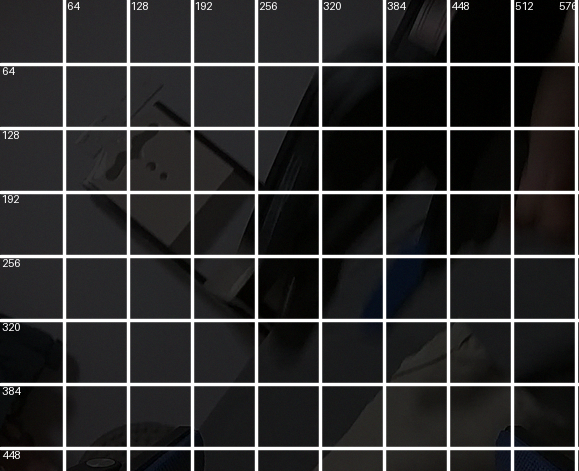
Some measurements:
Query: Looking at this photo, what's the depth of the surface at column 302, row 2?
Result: about 1.89 metres
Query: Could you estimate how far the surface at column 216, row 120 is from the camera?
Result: about 1.77 metres
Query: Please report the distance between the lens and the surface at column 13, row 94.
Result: about 1.54 metres
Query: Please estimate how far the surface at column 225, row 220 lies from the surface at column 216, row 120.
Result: about 0.34 metres
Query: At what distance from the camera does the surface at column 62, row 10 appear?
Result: about 1.60 metres
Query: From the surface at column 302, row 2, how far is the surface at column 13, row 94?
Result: about 1.07 metres
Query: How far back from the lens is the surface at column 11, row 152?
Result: about 1.53 metres
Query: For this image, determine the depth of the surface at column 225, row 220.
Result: about 1.73 metres
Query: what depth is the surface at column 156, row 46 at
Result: about 1.71 metres
